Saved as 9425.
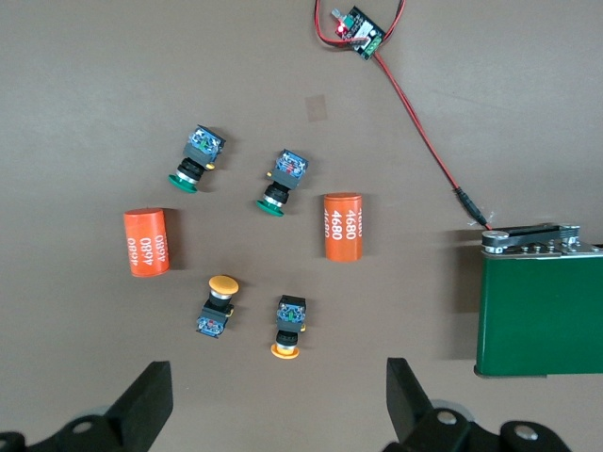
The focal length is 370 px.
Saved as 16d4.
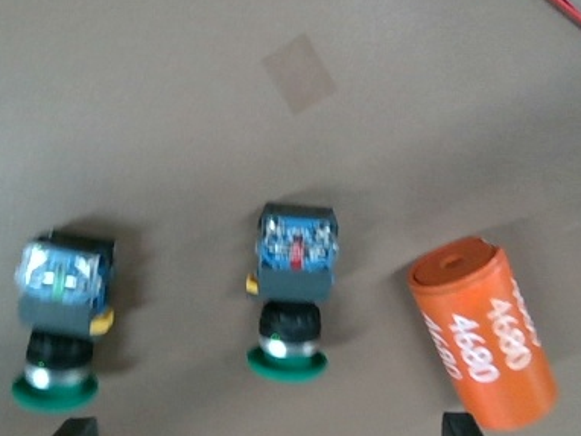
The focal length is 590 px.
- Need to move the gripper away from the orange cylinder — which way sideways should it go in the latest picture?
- left
